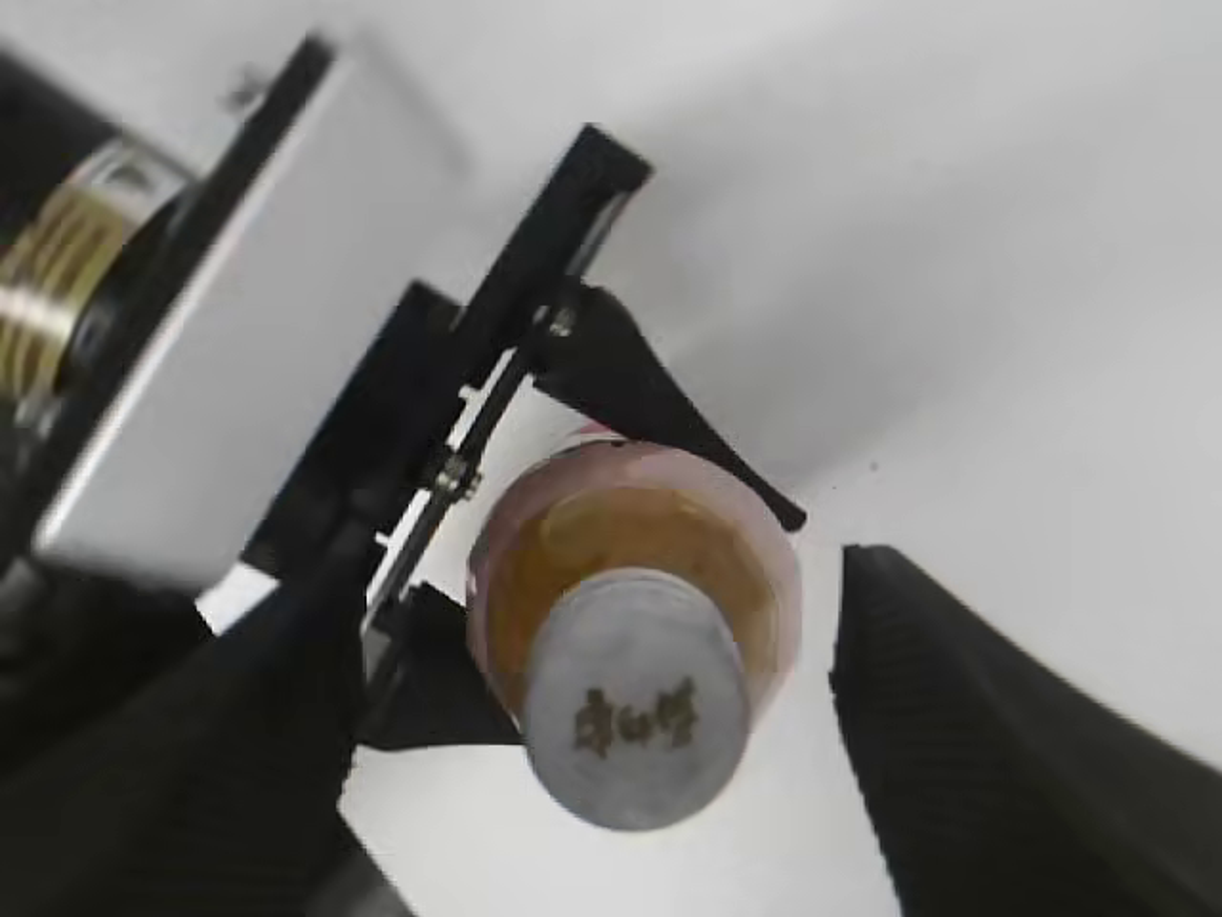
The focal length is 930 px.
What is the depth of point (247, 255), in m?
0.10
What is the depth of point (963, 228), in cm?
32.8
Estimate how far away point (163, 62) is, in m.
0.34
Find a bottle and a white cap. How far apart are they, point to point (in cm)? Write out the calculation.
Bottle: at (634, 591), depth ≈ 11.7 cm
White cap: at (638, 707), depth ≈ 10.9 cm
Offset across the image ≈ 1.2 cm
Depth offset = 11.7 − 10.9 = 0.8 cm
Distance = √(offset across the image² + depth offset²) = √(1.2² + 0.8²) = 1.4 cm
